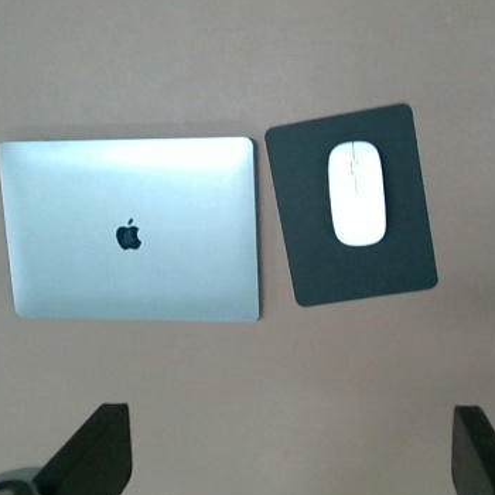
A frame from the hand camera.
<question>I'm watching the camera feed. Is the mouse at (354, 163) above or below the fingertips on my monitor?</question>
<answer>Above</answer>
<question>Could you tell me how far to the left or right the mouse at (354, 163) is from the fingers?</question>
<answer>Right 4.0 cm</answer>
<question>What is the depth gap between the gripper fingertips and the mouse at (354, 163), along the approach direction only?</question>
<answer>Roughly 43.4 cm</answer>
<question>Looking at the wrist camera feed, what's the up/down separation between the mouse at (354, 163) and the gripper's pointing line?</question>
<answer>Up 9.2 cm</answer>
